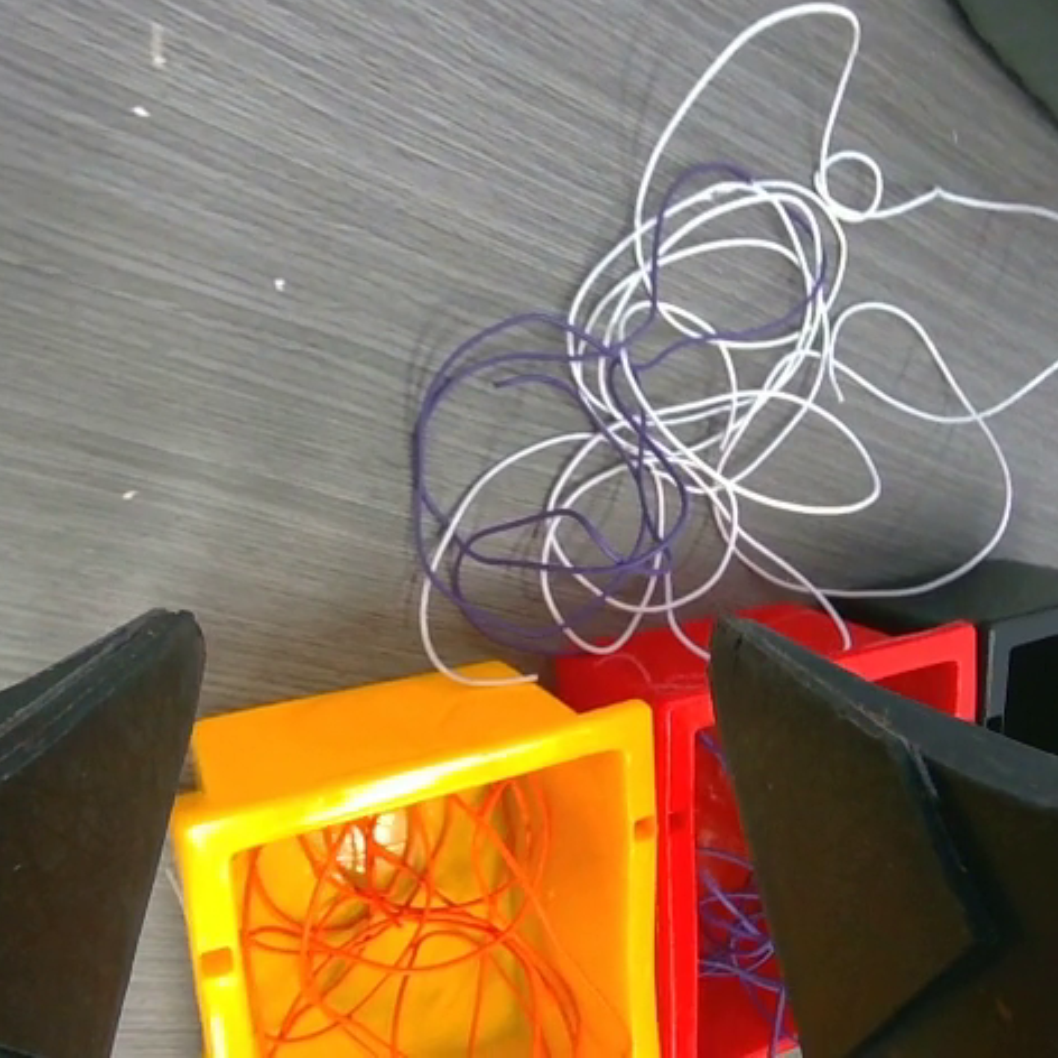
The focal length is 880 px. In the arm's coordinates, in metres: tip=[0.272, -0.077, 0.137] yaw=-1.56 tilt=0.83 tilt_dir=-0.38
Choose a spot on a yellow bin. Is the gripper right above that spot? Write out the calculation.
Yellow bin: pixel (418, 855)
Where the gripper would land: (294, 539)
Gap right in the image ≈ 0.038 m
Gap up in the image ≈ -0.107 m
Image right, in the arm's axes = (cos(yaw), sin(yaw)) = (cos(-1.56), sin(-1.56)) = (0.011, -1.000)
Image up, in the arm's axes = (-sin(yaw), cos(yaw)) = (1.000, 0.011)
Move = gap right × image right + gap up × image up = 0.038 × (0.011, -1.000) + (-0.107) × (1.000, 0.011) = (-0.107, -0.039) m
Target = tip + move = (0.272, -0.077) + (-0.107, -0.039) = (0.165, -0.116) m
Distance to move = √((-0.107)² + (-0.039)²) = 0.114 m
Lined up (within 0.02 m)? 0.114 ≥ 0.02, so no
